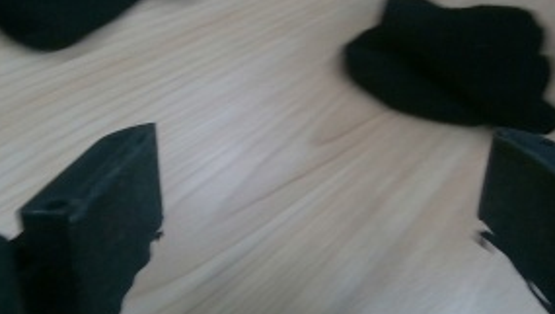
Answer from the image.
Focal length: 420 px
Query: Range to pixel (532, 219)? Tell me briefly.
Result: 79 millimeters or so.
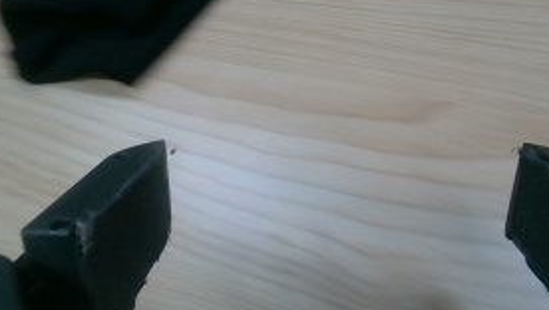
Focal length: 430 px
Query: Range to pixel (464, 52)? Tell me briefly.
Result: 174 millimeters or so.
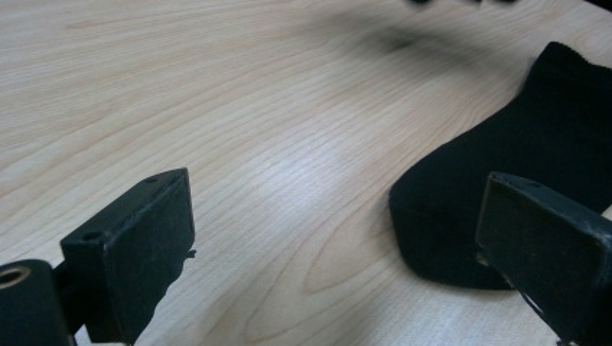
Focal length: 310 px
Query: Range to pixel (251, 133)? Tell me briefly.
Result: 170 millimeters or so.
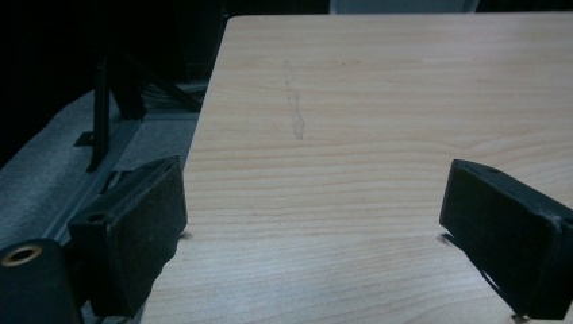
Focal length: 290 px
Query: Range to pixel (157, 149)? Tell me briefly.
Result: 1206 millimeters or so.
